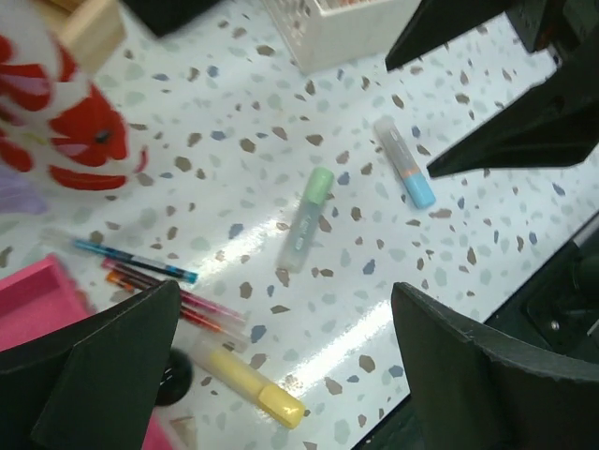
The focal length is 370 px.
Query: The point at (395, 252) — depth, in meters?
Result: ~0.403 meters
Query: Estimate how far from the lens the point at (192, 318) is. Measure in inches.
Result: ~13.1 inches
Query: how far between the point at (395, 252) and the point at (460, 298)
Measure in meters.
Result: ~0.090 meters
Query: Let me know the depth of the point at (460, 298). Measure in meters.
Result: ~0.405 meters
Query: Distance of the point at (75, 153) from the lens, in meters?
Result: ~0.222 meters
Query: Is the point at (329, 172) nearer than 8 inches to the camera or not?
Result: no
